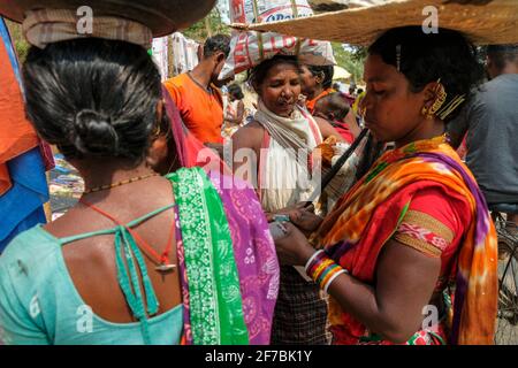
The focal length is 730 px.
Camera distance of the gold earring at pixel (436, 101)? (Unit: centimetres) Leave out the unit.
104.9

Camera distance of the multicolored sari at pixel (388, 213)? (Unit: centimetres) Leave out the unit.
101.2

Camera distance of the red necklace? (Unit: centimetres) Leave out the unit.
84.4

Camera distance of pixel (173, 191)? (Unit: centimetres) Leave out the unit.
87.9

